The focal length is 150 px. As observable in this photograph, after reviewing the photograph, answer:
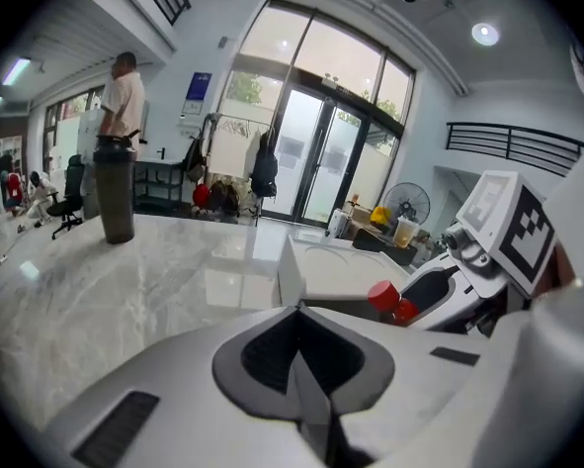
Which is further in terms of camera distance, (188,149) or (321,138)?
(321,138)

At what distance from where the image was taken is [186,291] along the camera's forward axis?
189 mm

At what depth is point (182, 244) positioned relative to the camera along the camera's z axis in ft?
0.931

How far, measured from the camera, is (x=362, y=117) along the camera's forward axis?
2.299 m

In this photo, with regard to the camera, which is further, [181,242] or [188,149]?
[188,149]

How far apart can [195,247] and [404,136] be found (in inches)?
161.90

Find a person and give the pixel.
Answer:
[121, 95]

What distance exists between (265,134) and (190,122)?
3.834 feet

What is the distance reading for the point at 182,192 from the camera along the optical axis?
2093 millimetres

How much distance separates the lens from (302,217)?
303.8 cm

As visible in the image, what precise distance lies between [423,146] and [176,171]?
16.224 feet

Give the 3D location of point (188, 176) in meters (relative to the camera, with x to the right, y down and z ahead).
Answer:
(-1.493, -0.820, 1.835)

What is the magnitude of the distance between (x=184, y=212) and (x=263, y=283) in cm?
258.8

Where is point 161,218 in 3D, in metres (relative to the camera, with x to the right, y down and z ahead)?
(-0.376, -0.045, 0.353)

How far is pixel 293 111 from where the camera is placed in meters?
2.154

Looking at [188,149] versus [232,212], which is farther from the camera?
[232,212]

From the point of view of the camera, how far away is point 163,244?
0.861 ft

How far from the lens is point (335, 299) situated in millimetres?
172
